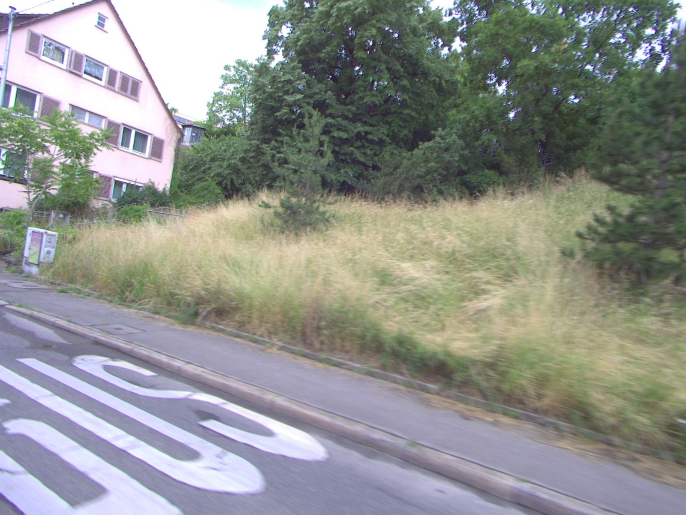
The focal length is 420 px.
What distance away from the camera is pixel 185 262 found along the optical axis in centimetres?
985

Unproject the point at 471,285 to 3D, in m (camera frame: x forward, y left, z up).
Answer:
(9.54, -2.93, -0.61)

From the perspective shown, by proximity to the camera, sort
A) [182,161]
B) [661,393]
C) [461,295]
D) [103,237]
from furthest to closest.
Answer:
[182,161] > [103,237] > [461,295] > [661,393]

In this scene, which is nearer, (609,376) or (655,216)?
(609,376)

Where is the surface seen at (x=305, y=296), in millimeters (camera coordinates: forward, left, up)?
(7239, 650, -644)

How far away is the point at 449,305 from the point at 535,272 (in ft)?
7.33

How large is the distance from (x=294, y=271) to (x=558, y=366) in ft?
17.1

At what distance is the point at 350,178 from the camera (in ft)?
82.0

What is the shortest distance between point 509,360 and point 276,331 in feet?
12.7

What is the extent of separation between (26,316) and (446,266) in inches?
329

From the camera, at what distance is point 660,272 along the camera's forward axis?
7.15 metres

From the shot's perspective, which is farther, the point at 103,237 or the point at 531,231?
the point at 103,237

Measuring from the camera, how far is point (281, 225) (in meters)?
16.6

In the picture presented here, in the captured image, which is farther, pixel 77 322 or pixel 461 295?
pixel 461 295

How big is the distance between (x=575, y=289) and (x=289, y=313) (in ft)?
17.9

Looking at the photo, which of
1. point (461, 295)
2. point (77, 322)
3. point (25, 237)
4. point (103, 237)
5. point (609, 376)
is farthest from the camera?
point (25, 237)

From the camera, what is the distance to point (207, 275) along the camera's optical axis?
8.13 meters

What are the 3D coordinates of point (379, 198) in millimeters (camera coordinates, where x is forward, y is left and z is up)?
(24150, -2094, 3228)

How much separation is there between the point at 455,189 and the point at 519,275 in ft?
43.6

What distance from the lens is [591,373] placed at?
4.80m

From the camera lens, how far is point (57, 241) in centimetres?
1239

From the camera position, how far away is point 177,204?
1095 inches

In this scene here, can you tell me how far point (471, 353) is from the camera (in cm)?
532
